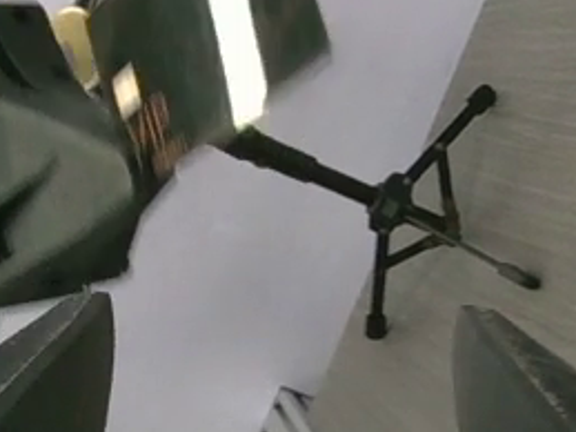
how far apart the point at <96, 375> and the point at <308, 194>
(in centimetres) -> approximately 69.5 cm
The point at <270, 415> or the point at <105, 119>, which one's closer? -> the point at <105, 119>
So how far away from us is the point at <308, 194> in this picture, in centimetres? -> approximately 83.1 cm
What distance separates the point at <356, 393> from the point at <399, 324>, in centimetres? -> approximately 6.8 cm
Which has the larger depth value, the point at <96, 375> or the point at <399, 324>? -> the point at <399, 324>
What's the depth of the point at <232, 183> in this frame, in centimetres? -> approximately 81.5 cm
Distance of the point at <356, 393> from the lens, in centimetres? -> approximately 72.3 cm
